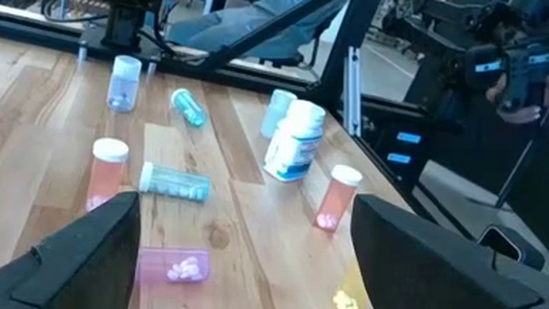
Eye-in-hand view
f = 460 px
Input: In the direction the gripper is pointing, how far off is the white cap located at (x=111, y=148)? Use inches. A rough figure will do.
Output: 9 inches
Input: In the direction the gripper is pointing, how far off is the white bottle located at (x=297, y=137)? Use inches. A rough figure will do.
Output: 15 inches
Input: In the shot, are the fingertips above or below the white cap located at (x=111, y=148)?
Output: below
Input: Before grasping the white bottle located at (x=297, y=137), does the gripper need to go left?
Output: nope
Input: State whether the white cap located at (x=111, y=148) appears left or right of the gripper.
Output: left
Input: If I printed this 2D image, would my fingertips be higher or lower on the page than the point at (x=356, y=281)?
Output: higher
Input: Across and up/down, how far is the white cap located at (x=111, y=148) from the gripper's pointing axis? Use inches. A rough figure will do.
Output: left 3 inches and down 3 inches
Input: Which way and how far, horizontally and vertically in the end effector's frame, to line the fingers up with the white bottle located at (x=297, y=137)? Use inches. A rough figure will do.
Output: right 3 inches and down 4 inches
